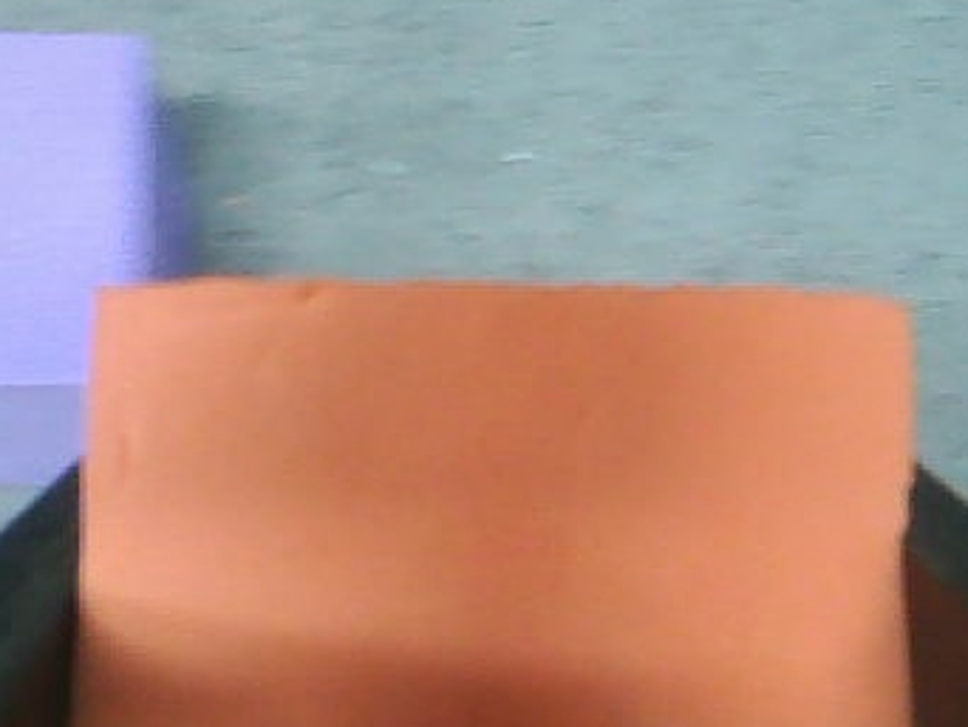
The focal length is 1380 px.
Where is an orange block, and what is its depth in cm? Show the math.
Pixel: (496, 640)
Edge pixels: (80, 616), (904, 616)
Size in pixels = 904 - 80 = 824 px
Physical size ~ 5.5 cm
Distance = focal length * physical size / size in pixels = 1380 * 5.5 / 824 = 9.2 cm
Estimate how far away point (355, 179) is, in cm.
28.8
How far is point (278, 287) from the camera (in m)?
0.095
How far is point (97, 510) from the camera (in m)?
0.092
